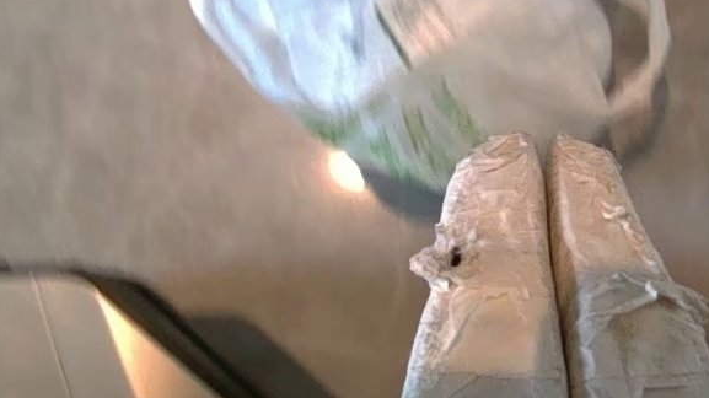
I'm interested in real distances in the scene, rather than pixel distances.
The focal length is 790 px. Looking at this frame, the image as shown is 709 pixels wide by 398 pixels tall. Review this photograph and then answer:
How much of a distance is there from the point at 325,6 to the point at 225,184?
0.29m

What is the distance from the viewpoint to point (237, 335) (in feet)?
2.33

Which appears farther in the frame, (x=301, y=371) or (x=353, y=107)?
(x=301, y=371)

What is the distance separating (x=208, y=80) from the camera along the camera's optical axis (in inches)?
29.12

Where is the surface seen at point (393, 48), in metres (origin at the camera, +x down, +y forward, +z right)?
(-0.089, 0.472, 0.024)

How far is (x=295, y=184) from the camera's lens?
0.72 meters

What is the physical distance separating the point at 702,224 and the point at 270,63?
1.379ft

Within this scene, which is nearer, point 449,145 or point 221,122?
point 449,145

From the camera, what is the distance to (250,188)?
28.50 inches

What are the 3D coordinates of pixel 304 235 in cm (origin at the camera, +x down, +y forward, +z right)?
(3.2, 71.3, -4.2)

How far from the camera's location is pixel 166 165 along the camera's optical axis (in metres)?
0.74

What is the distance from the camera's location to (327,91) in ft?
1.58

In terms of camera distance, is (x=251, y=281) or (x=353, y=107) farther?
(x=251, y=281)

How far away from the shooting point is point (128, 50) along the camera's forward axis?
75.2 cm

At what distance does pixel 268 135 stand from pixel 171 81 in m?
0.10

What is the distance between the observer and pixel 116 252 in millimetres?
734

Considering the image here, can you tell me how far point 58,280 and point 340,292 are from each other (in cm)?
28.3

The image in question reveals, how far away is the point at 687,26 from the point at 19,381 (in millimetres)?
593

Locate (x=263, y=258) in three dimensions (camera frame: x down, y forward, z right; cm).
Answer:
(5.2, 71.5, -7.7)

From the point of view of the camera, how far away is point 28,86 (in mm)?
760

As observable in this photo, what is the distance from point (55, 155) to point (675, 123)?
0.55 m
